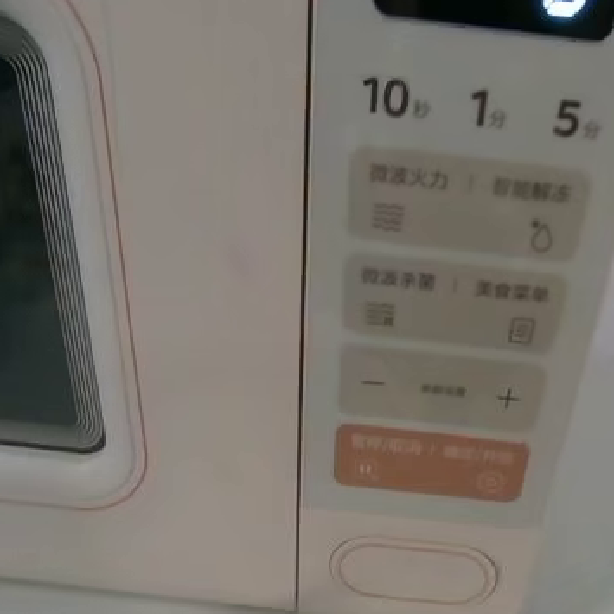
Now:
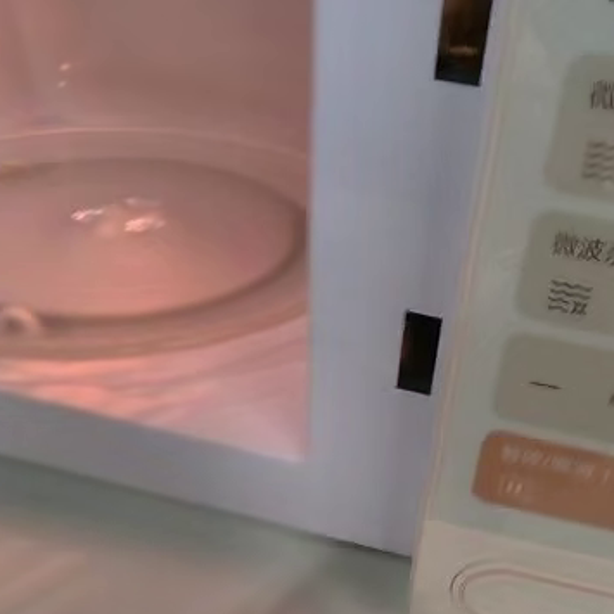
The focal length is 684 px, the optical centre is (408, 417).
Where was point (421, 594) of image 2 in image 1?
[306, 576]
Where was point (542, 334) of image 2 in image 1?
[365, 343]
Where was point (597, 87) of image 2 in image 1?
[373, 168]
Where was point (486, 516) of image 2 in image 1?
[348, 497]
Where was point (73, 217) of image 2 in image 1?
out of view
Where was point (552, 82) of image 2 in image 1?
[343, 165]
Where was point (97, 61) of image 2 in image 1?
out of view
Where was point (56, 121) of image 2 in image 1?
out of view
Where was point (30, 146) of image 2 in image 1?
out of view
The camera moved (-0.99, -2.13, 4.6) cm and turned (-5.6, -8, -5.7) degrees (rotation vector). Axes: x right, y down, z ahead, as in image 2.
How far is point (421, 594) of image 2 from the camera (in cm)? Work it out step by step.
Same point in image 1: (306, 576)
Lens distortion: small
Without the rotation = (306, 576) rotated by (5.6, 8, 5.7) degrees = (392, 500)
Shift in y = 500 - 594 = -94 px
Pixels from centre = 500 - 417 = 83 px
Depth = (focal length * move down - pixels from centre * move ahead) / shift = (684 * (-2.13) - 83 * 4.6) / (-94) = (-1456.92 - 381.8) / (-94) = -1838.72 / (-94) = 19.6 cm
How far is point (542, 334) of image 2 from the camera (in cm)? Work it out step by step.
Same point in image 1: (365, 343)
Lens distortion: small
Without the rotation = (365, 343) rotated by (5.6, 8, 5.7) degrees = (472, 275)
Shift in x = 472 - 542 = -70 px
Pixels from centre = 472 - 408 = 64 px
Depth = (focal length * move right - pixels from centre * move ahead) / shift = (684 * (-0.99) - 64 * 4.6) / (-70) = (-677.16 - 294.4) / (-70) = -971.56 / (-70) = 13.9 cm
